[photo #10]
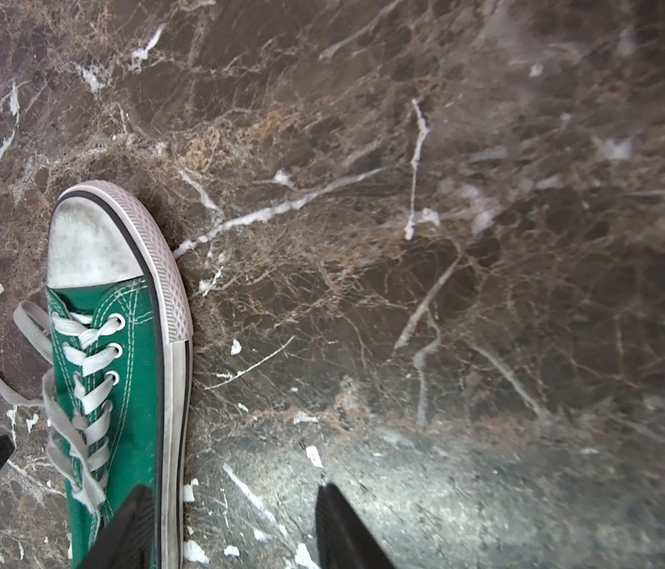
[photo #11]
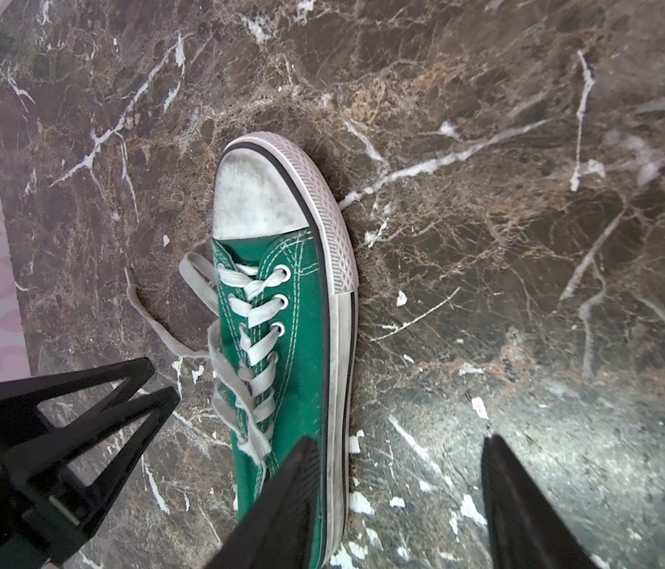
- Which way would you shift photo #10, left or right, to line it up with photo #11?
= right
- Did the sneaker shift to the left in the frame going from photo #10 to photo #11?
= no
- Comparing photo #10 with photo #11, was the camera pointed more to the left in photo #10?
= no
